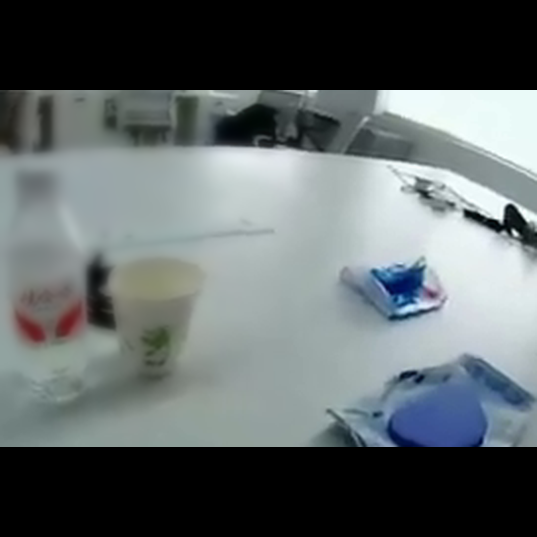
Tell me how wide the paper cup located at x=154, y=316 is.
61 millimetres or so.
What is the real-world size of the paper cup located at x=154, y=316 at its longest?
It measures roughly 91 millimetres.
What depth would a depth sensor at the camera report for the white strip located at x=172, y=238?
573 millimetres or so.
